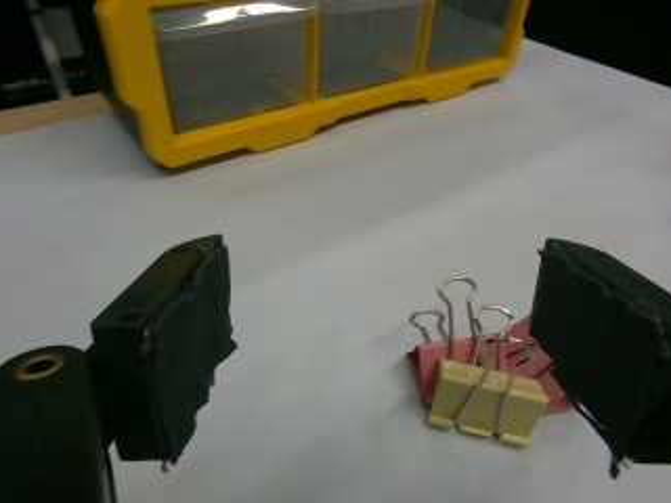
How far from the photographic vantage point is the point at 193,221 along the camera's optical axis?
0.944 ft

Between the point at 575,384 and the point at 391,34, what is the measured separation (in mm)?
363

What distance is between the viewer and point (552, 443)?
0.19 m

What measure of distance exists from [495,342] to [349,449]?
8.2 centimetres

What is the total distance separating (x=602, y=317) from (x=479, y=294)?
179 millimetres

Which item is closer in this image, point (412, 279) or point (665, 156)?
point (412, 279)

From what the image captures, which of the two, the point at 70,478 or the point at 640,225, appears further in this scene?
the point at 640,225

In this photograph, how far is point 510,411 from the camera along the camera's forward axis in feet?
0.59

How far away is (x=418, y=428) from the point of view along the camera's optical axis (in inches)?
7.66

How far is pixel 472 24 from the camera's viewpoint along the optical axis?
0.43 m

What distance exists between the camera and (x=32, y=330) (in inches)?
8.63

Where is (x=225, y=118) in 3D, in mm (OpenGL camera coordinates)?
(-80, 97, -333)

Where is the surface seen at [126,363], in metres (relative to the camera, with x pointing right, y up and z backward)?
(-0.031, -0.016, -0.067)

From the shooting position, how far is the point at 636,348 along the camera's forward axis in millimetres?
72

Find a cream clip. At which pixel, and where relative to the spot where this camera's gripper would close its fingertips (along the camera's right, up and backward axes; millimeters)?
[485, 399], offset (50, -52, -68)

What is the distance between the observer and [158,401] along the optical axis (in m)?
0.07

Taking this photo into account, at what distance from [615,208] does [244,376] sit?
0.29 metres

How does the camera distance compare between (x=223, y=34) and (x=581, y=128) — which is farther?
(x=581, y=128)
